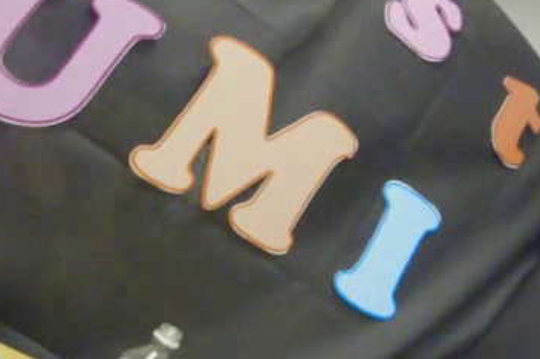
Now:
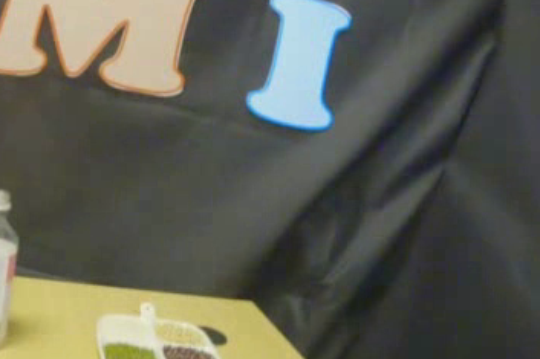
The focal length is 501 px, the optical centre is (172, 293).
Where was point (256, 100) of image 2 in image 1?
[342, 279]
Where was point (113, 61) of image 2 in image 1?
[245, 207]
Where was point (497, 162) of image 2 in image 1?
out of view
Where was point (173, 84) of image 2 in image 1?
[283, 245]
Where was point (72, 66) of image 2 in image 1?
[211, 198]
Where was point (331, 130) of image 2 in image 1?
[390, 322]
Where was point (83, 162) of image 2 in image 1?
[181, 290]
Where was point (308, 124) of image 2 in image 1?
[375, 312]
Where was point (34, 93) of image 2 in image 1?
[165, 209]
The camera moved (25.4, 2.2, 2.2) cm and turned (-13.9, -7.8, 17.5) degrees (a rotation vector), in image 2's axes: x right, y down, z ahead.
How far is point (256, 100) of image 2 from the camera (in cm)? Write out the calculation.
Match in image 1: (342, 279)
Lens distortion: too large to triangulate
Estimated depth: about 85.8 cm
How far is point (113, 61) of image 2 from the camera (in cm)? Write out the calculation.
Match in image 1: (245, 207)
Lens distortion: too large to triangulate
Estimated depth: about 76.9 cm
